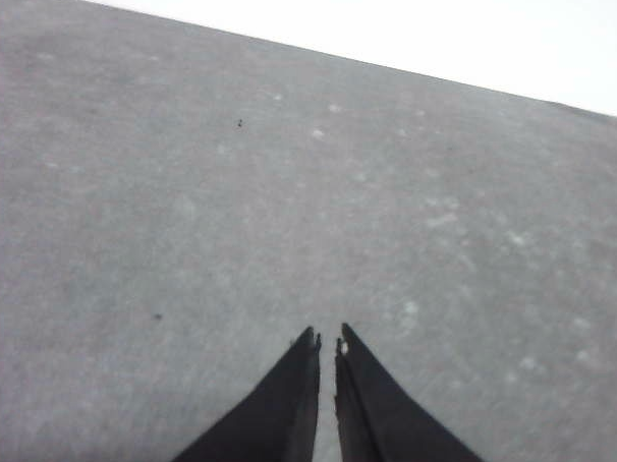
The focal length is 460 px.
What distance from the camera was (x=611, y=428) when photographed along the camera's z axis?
0.835 feet

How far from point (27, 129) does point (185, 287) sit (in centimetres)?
21.3

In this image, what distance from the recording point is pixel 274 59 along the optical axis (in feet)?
2.069

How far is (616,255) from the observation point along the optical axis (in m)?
0.400

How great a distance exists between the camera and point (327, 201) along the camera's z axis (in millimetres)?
380

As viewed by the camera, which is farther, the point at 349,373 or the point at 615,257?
the point at 615,257

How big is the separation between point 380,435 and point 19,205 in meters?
0.307

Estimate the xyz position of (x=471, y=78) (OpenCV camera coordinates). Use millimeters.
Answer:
(251, -234, 703)

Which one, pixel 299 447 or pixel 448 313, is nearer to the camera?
pixel 299 447

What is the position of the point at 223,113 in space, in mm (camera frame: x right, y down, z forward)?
(-85, -118, 469)

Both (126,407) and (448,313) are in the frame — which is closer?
(126,407)

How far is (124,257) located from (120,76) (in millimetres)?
278

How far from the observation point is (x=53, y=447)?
0.641 feet

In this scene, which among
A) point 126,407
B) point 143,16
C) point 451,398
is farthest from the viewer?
point 143,16

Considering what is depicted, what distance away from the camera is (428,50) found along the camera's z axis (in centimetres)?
68.2

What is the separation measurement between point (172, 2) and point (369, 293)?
1.827ft

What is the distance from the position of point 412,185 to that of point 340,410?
346 millimetres

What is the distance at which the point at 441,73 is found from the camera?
70.1 centimetres

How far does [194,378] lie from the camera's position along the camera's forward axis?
233 millimetres

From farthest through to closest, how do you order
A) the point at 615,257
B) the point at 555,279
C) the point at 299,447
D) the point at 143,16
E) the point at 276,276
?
the point at 143,16, the point at 615,257, the point at 555,279, the point at 276,276, the point at 299,447

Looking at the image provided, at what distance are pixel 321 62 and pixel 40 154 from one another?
16.61 inches

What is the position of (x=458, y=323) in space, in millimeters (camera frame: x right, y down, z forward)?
(98, 60, 299)

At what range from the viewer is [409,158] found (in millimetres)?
473
